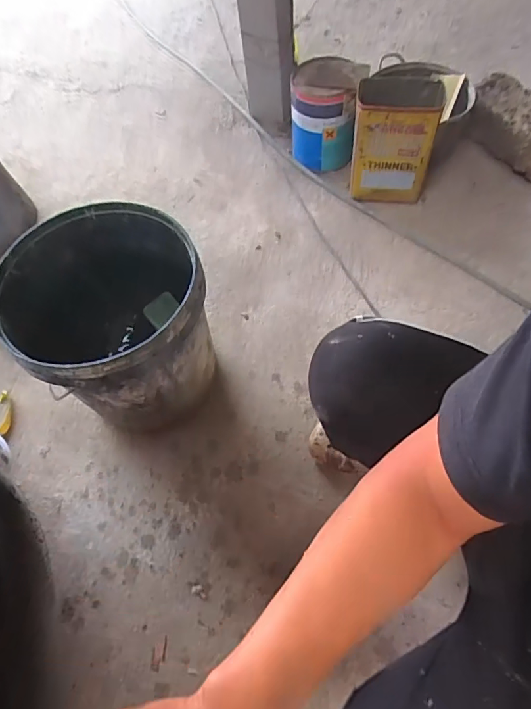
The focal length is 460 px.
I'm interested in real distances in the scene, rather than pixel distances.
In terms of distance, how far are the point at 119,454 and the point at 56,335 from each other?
25.9 centimetres

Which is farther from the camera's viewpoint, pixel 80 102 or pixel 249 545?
pixel 80 102

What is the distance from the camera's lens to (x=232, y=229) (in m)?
1.142

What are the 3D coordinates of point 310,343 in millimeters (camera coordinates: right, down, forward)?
(94, -23, 951)

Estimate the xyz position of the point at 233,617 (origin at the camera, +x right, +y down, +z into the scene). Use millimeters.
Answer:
(-51, 419, 725)

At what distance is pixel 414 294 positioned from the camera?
3.137 feet

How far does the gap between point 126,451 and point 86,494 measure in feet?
0.337

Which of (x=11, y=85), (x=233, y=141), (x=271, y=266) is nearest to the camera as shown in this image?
(x=271, y=266)

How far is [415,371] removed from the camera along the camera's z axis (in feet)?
1.417

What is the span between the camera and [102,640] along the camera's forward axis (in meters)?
0.724

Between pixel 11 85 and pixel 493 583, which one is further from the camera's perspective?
pixel 11 85

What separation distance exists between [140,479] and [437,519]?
63.9 centimetres

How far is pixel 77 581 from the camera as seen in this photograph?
30.27 inches

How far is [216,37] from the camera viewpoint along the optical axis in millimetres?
1560

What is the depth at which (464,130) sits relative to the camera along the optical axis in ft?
3.553

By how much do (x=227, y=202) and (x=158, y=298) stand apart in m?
0.474

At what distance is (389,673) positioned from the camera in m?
0.487

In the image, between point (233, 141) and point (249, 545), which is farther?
point (233, 141)

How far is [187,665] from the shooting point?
70.0cm

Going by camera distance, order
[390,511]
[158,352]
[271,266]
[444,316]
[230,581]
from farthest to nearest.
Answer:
[271,266] → [444,316] → [230,581] → [158,352] → [390,511]

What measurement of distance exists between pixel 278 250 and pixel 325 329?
0.251 m

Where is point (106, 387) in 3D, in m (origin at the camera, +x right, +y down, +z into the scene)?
(-0.230, 0.048, 0.661)

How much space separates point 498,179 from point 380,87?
15.59 inches
